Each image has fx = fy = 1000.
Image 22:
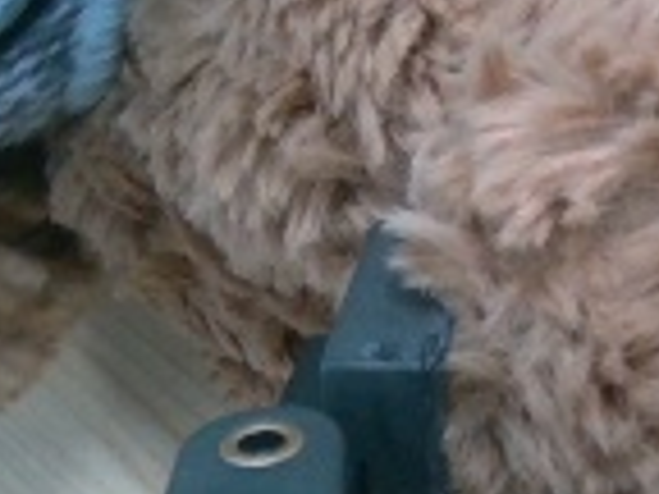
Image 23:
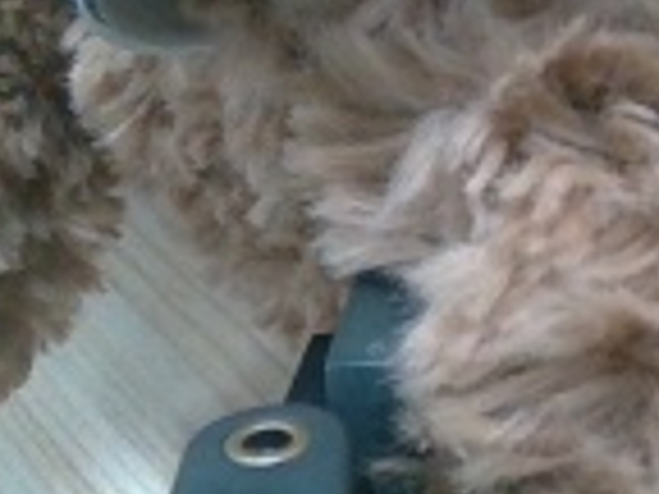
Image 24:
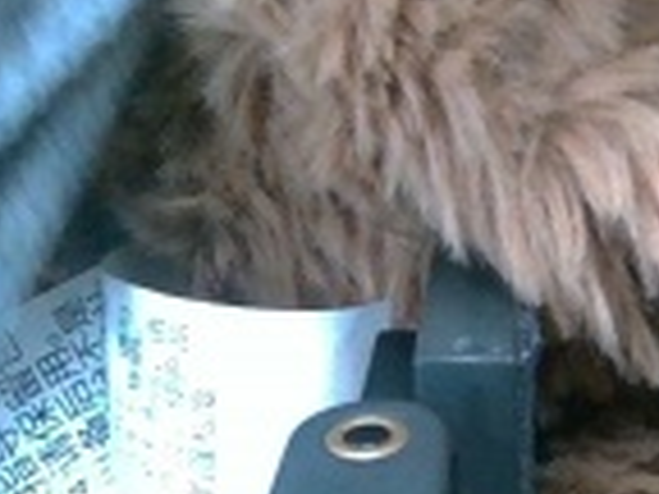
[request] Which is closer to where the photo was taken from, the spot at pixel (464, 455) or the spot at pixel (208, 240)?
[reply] spot at pixel (464, 455)
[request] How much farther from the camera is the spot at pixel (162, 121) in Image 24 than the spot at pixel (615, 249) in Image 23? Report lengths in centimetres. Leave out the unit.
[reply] 3.2
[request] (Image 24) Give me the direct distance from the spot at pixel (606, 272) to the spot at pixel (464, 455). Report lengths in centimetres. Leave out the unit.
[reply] 1.9
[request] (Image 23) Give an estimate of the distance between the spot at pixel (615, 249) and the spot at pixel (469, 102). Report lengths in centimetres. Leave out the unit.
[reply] 1.9
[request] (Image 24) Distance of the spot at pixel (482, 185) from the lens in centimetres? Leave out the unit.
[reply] 8.1
